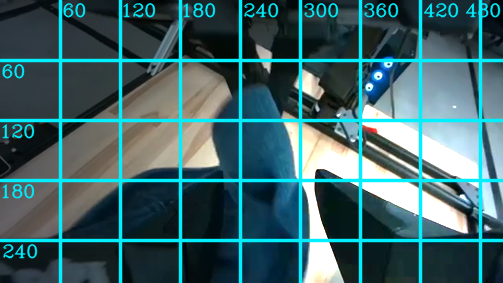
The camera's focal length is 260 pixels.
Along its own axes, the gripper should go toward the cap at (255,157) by 1 centimeter to the left and 2 centimeters up.
